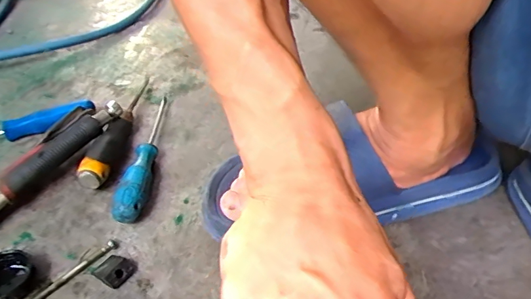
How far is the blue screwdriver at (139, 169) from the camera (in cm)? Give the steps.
Opposite edges: (166, 98), (114, 220)
Real span across the view ≈ 14.1 cm
Span in the image = √((166 − 114)² + (220 − 98)²) = 133 px
Focal length ≈ 440 px
Distance from the camera = focal length × real span / span in the image = 440 × 14.1 / 133 = 46.6 cm
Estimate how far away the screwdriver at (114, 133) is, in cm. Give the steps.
Opposite edges: (148, 79), (78, 182)
Real span across the view ≈ 14.1 cm
Span in the image = √((148 − 78)² + (182 − 79)²) = 125 px
Distance from the camera = focal length × real span / span in the image = 440 × 14.1 / 125 = 49.6 cm
